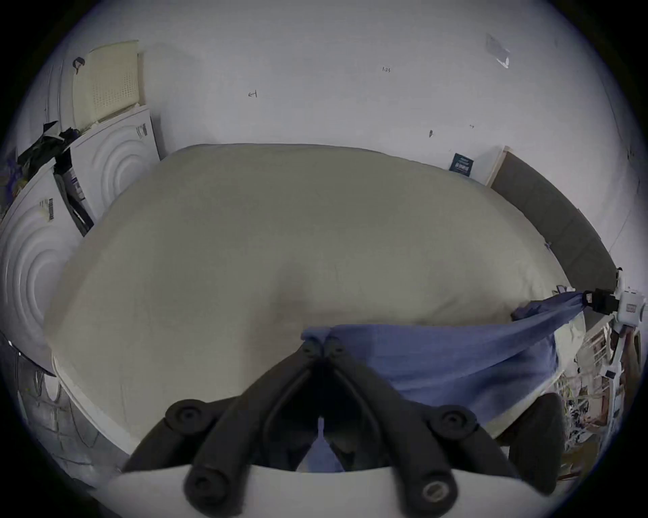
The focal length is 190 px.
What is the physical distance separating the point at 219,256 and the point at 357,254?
258 mm

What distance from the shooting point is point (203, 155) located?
683 mm

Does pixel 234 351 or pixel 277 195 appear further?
pixel 277 195

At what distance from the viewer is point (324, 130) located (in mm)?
843

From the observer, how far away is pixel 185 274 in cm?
28.3

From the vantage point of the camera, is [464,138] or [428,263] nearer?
[428,263]

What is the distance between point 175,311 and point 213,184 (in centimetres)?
42.0

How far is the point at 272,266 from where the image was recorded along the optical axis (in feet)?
1.044

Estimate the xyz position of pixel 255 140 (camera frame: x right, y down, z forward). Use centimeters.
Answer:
(-36.7, -64.1, 86.1)

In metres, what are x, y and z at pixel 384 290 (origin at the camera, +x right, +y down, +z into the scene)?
(0.102, 0.053, 0.310)

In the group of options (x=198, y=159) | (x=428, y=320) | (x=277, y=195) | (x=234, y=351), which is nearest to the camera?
(x=234, y=351)

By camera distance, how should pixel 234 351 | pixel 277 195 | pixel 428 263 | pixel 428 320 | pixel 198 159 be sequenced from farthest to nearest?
pixel 198 159 → pixel 277 195 → pixel 428 263 → pixel 428 320 → pixel 234 351

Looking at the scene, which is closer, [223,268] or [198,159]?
[223,268]

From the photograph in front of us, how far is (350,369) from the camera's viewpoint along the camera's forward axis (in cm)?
8.1

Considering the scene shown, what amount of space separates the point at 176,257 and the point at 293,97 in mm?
896

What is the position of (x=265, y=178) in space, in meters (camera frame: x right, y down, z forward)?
(-0.182, -0.250, 0.538)

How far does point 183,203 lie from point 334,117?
0.803m

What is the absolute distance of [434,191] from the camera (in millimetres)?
639

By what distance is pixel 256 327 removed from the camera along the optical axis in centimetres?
24.5

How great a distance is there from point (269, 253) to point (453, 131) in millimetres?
1216

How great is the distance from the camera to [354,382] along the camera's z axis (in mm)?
71

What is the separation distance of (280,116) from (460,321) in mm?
1079

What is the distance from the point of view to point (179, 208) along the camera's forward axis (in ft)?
1.327
